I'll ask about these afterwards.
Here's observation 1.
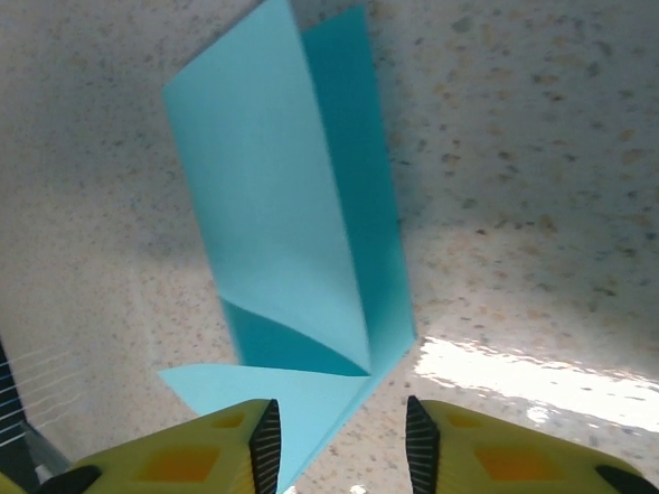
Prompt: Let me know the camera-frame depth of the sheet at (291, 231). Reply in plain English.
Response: Approximately 16.1cm.

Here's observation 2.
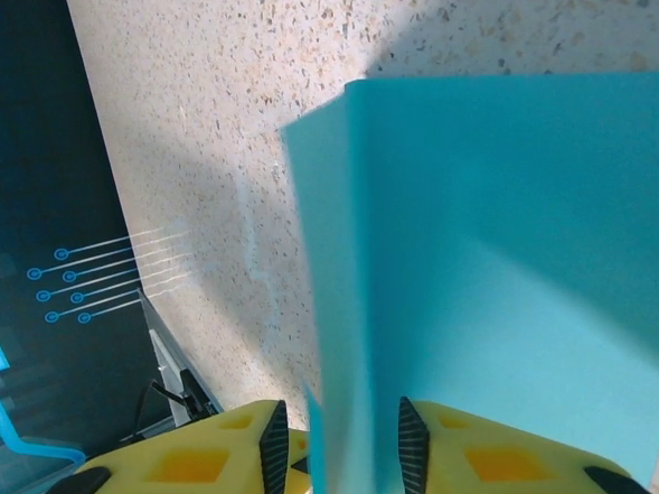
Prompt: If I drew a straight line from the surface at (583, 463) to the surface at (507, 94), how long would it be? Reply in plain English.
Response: Approximately 7.7cm.

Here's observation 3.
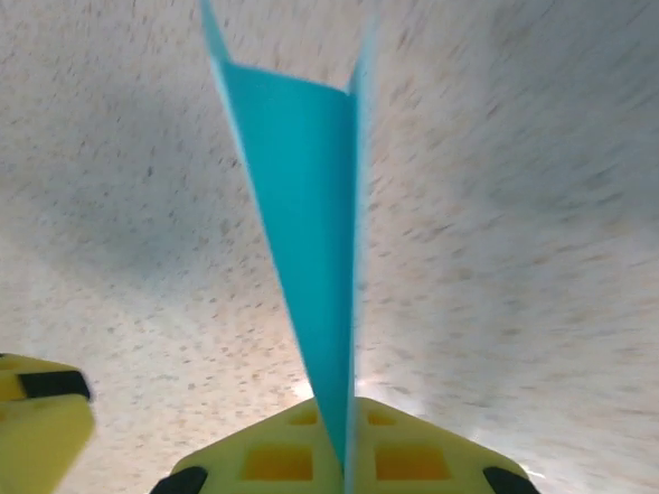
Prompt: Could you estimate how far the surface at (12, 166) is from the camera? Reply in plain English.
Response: About 32.1cm.

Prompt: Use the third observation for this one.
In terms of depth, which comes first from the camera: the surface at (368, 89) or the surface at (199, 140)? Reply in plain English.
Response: The surface at (368, 89) is the nearer one.

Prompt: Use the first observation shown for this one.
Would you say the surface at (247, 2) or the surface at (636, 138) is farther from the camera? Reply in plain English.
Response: The more distant is the surface at (247, 2).

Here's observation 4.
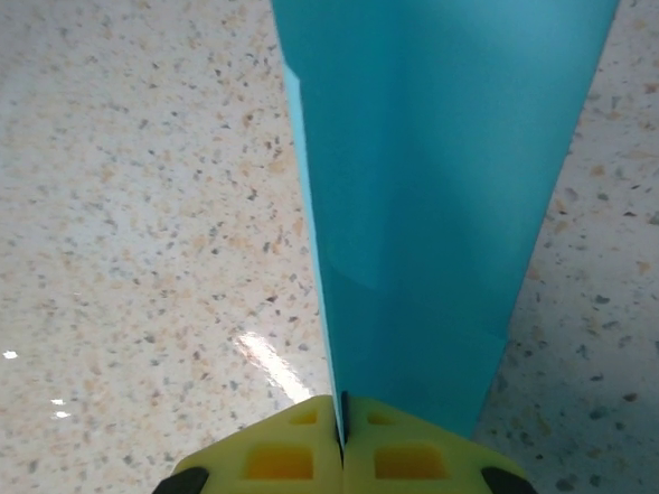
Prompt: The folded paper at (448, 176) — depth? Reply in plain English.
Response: Its depth is about 10.7cm.

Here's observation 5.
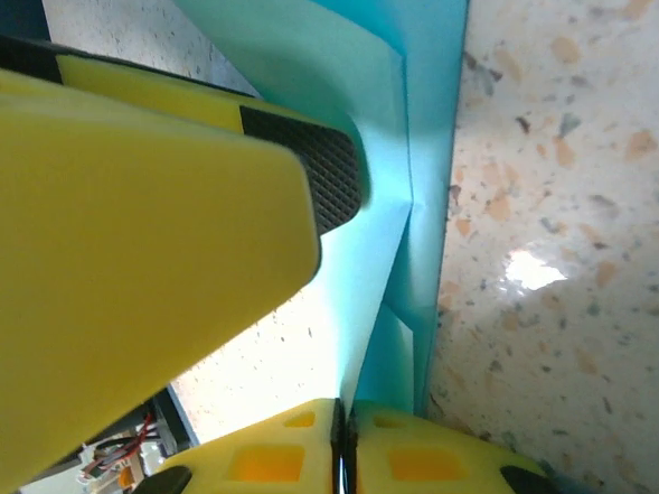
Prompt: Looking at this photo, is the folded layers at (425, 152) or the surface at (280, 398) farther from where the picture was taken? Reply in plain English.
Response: That's the surface at (280, 398).

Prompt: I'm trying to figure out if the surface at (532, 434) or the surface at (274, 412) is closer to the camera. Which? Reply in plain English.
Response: That would be the surface at (532, 434).

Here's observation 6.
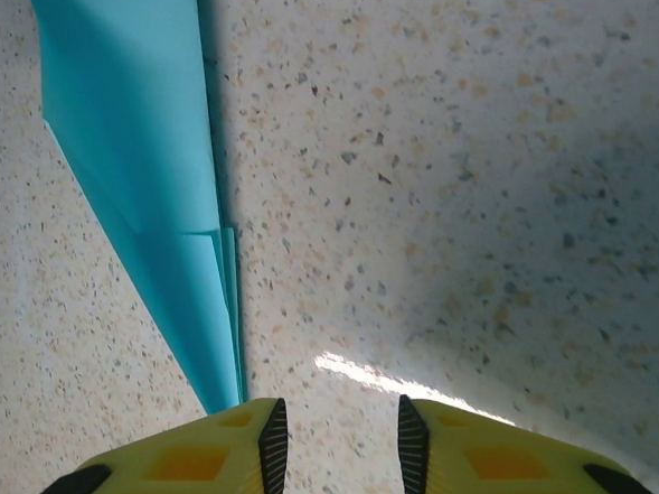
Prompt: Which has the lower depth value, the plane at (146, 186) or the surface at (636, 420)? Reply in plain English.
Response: The surface at (636, 420) is closest.

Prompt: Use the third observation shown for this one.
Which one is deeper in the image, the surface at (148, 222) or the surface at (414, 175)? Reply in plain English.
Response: The surface at (148, 222) sits farther back.

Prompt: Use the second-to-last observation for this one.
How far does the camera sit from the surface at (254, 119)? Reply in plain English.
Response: The camera is 7.8cm from the surface at (254, 119).

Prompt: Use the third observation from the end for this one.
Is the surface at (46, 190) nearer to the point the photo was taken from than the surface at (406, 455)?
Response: no

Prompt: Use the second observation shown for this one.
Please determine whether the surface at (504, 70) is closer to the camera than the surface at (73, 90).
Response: yes

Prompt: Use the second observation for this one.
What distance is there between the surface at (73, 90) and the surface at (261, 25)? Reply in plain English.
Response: Close to 51.7cm.

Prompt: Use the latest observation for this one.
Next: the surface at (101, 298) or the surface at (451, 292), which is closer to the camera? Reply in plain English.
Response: The surface at (451, 292) is nearer.

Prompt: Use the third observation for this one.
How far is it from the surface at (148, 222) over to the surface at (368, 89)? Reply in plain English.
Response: Best guess: 15.0cm.

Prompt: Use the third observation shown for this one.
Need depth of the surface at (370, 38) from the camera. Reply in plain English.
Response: I'd say 18.8cm.

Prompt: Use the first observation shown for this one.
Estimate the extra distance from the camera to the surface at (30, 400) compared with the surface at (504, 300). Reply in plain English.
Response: It's 43.5cm farther away.

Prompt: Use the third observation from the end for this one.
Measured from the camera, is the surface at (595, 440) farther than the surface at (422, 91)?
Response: no

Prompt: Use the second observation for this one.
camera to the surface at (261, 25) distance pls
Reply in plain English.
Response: Somewhere near 17.9cm.

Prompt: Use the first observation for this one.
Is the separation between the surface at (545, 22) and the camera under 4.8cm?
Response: no

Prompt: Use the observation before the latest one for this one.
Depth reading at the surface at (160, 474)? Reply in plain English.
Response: Roughly 6.1cm.

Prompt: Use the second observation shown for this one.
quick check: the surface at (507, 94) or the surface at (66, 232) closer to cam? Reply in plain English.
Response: That would be the surface at (507, 94).

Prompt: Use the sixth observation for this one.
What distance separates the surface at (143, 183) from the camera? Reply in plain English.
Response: Close to 16.0cm.

